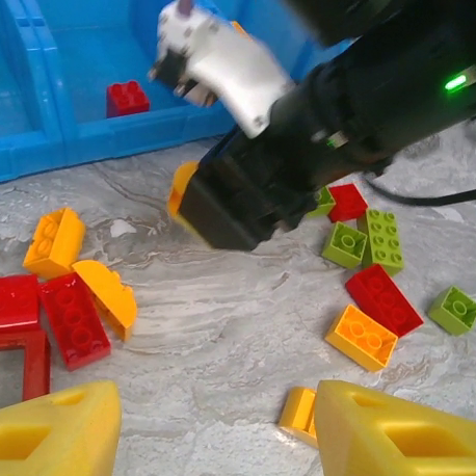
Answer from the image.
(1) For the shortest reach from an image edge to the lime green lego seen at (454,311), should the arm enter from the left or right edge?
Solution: right
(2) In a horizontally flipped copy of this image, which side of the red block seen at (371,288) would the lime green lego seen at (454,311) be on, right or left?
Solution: left
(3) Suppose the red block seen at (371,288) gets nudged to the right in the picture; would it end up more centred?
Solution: no
